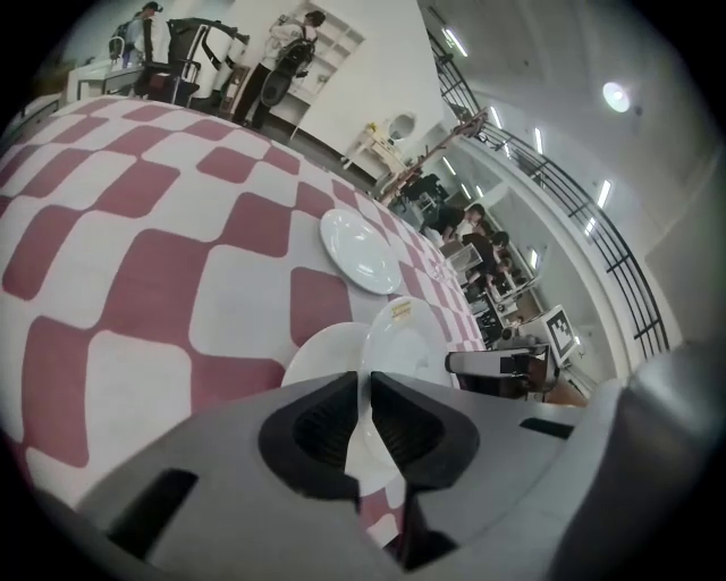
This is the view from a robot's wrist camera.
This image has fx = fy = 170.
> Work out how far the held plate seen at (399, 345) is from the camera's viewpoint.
0.15 meters
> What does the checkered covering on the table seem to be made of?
Fabric or cloth
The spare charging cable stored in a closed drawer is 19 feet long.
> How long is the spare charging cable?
The spare charging cable is 19 feet long.
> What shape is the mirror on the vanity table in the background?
Oval
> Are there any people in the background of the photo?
Yes, there are several people in the background.
